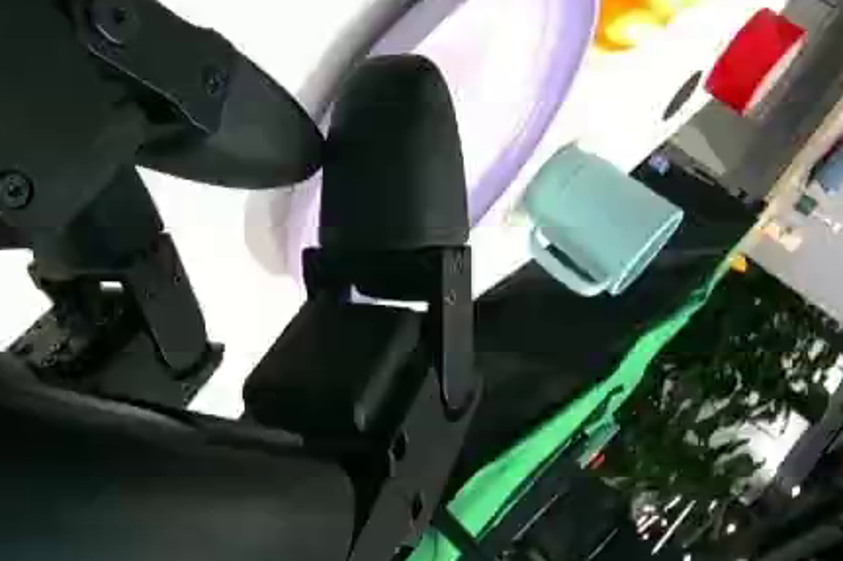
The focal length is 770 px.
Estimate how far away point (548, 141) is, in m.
0.54
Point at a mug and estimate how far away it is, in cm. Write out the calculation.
Pixel: (599, 221)
Edges: (555, 278), (624, 174)
Size in pixels = sqrt((624 - 555)^2 + (278 - 174)^2) = 125 px
True size: about 9.3 cm
Distance = focal length * true size / size in pixels = 770 * 9.3 / 125 = 57.3 cm
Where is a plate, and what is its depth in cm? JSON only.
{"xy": [497, 55], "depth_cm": 37.2}
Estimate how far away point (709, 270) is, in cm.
113.2
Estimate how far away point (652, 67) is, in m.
0.60
